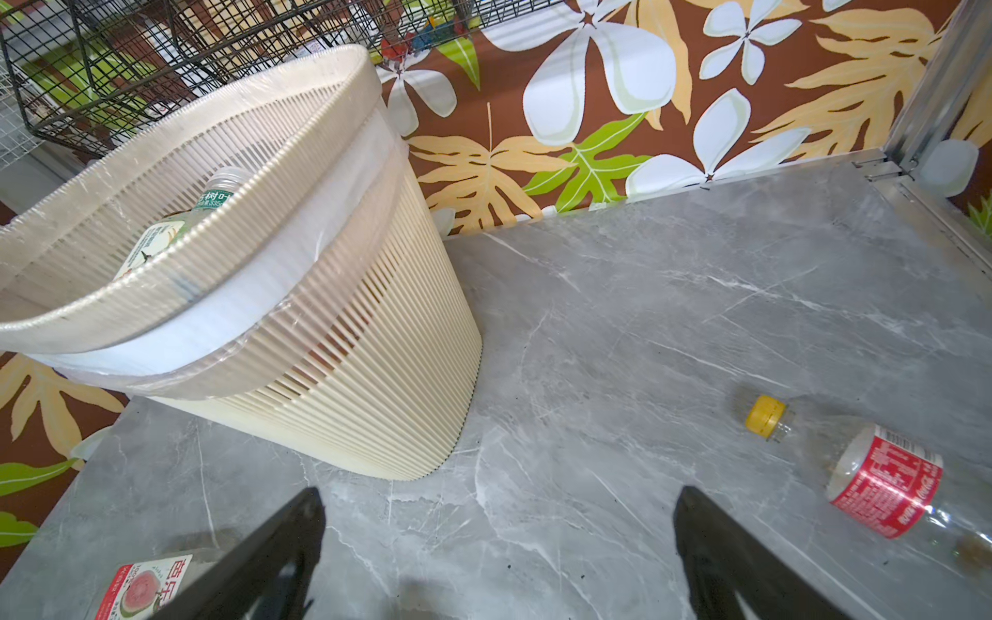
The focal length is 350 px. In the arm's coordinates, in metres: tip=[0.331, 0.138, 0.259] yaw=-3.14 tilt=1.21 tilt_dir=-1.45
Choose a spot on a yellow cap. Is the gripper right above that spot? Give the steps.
Yellow cap: at (766, 412)
Where the gripper would land: (592, 593)
Error right in the image ~ 0.154 m
Error up in the image ~ 0.100 m
Image right, in the arm's axes = (cos(yaw), sin(yaw)) = (cos(-3.14), sin(-3.14)) = (-1.000, -0.002)
Image up, in the arm's axes = (-sin(yaw), cos(yaw)) = (0.002, -1.000)
Move = error right * image right + error up * image up = 0.154 * (-1.000, -0.002) + 0.100 * (0.002, -1.000) = (-0.154, -0.100) m
Goal = tip + move = (0.331, 0.138) + (-0.154, -0.100) = (0.177, 0.038) m
Distance to move = sqrt((-0.154)**2 + (-0.100)**2) = 0.184 m
Lined up (within 0.02 m)? 0.184 >= 0.02, so no
